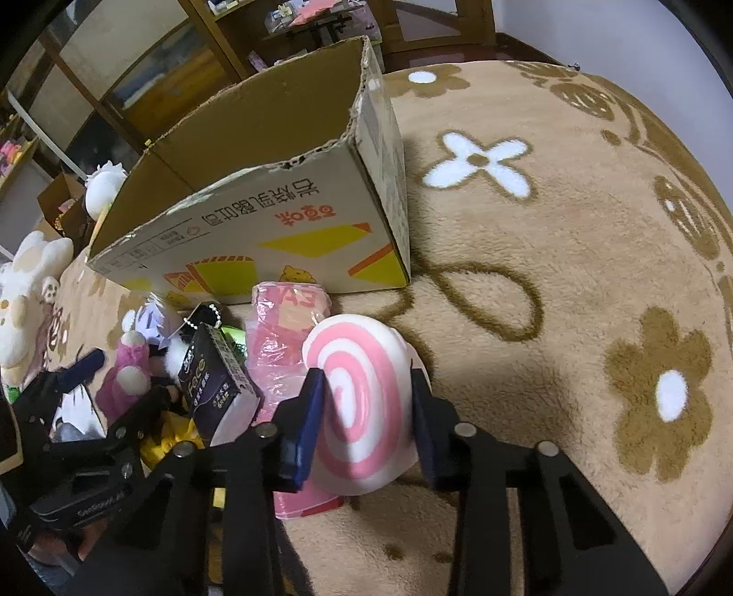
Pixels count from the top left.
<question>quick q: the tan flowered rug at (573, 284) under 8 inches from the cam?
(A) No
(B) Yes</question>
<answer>B</answer>
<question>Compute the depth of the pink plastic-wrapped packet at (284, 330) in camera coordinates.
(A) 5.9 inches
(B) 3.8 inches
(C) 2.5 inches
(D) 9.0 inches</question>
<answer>A</answer>
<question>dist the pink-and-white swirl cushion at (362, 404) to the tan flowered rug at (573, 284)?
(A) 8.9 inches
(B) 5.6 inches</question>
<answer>B</answer>
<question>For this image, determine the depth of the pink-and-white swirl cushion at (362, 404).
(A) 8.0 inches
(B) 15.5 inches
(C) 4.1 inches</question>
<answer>C</answer>
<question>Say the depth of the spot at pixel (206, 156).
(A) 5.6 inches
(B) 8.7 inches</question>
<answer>B</answer>
